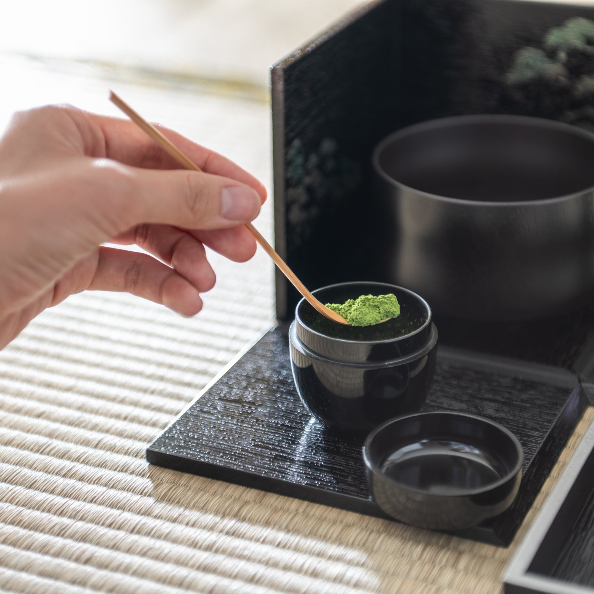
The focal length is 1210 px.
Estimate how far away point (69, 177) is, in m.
0.52
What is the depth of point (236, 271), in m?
0.80
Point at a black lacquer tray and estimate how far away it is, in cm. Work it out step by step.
Position in the image: (331, 461)
Endpoints: (146, 449), (577, 420)
Size in pixels = sqrt((577 - 146)^2 + (449 - 420)^2) = 432 px
Real size: about 21.3 cm
Depth = focal length * real size / size in pixels = 1210 * 21.3 / 432 = 59.7 cm
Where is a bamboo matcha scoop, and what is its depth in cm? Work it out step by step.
Position in the image: (250, 226)
Endpoints: (111, 91), (339, 322)
Size in pixels = sqrt((339 - 111)^2 + (322 - 91)^2) = 325 px
Real size: about 14.8 cm
Depth = focal length * real size / size in pixels = 1210 * 14.8 / 325 = 55.1 cm
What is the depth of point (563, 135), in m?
0.72
